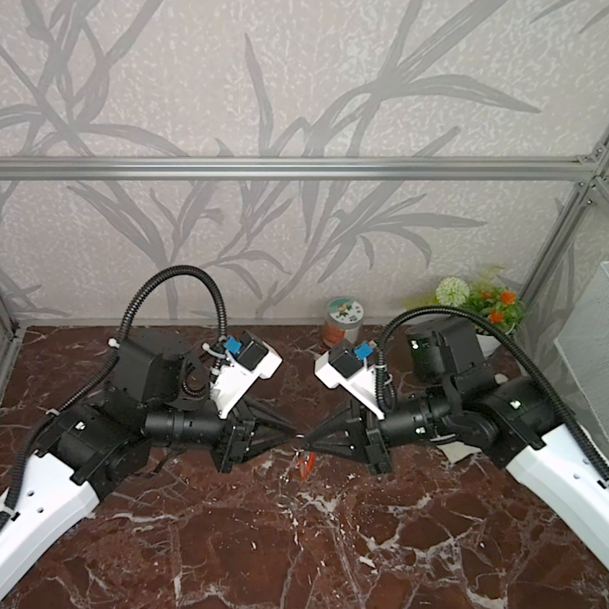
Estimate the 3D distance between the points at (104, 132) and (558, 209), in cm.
89.3
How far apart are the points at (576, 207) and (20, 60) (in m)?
1.03
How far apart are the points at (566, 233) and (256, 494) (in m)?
0.81
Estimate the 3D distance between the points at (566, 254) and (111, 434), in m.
1.05
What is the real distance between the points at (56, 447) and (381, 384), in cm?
33.9
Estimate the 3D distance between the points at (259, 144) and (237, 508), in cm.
65.7
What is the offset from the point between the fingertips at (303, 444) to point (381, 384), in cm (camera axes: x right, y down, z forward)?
7.6, -7.5, -7.4
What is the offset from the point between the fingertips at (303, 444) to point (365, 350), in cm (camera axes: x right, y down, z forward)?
5.9, -11.2, -7.6
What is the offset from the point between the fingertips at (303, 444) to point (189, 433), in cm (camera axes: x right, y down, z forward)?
-13.1, -2.3, -8.3
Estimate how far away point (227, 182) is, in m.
1.02
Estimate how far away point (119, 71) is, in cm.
86.4
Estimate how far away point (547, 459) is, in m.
0.47
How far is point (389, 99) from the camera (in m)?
0.91
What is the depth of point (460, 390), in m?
0.54
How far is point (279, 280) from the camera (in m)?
1.21
